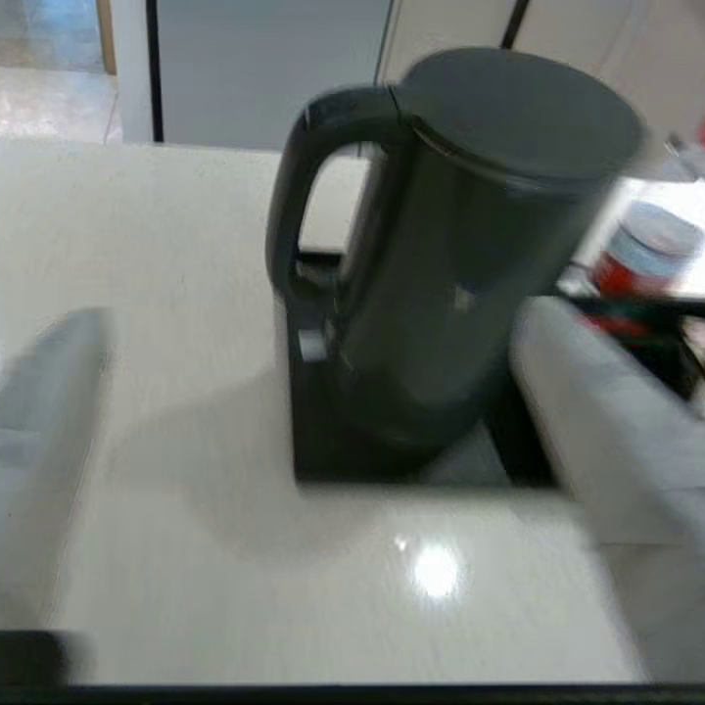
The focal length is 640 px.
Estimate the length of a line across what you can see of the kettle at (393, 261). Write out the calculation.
Real size ≈ 25.5 cm
Edges: (326, 378), (515, 52)
Size in pixels = √((515 − 326)² + (378 − 52)²) = 377 px
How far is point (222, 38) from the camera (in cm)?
184.3
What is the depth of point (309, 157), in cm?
36.1
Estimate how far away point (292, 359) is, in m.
0.54
